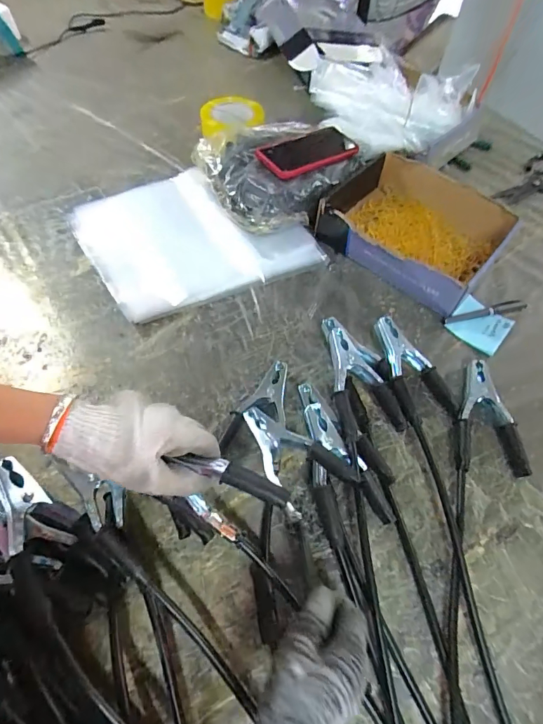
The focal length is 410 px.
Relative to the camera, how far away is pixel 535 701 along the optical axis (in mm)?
375

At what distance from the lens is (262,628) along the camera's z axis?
370 mm

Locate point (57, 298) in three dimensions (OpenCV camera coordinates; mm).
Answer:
(-308, -91, 585)

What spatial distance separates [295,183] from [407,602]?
0.558 metres

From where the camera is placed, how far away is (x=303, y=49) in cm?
80.9

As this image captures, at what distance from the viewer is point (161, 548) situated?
422 mm

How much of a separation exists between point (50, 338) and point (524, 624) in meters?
0.639

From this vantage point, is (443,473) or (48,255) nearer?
(443,473)

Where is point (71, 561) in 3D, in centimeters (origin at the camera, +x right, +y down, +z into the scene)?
(-18.7, 18.7, 38.0)

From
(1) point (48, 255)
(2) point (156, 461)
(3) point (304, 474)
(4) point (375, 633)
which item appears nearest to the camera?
(2) point (156, 461)

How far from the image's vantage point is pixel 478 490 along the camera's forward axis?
18.34 inches

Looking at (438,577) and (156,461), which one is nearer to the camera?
(156,461)

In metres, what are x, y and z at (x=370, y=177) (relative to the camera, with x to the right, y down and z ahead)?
(0.164, -0.304, 0.671)

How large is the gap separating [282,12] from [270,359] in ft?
2.936

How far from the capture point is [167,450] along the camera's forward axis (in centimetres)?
34.5

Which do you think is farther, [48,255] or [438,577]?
[48,255]

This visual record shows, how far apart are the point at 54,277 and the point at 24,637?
46.2 cm

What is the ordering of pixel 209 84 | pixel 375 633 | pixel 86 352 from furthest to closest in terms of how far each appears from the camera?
pixel 209 84, pixel 86 352, pixel 375 633

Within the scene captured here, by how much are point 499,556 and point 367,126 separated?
65.8 centimetres

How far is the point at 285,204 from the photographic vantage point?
0.604 m

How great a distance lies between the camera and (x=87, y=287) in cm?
59.4

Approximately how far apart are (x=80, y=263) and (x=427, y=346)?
523mm

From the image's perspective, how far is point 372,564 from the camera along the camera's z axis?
1.396 ft
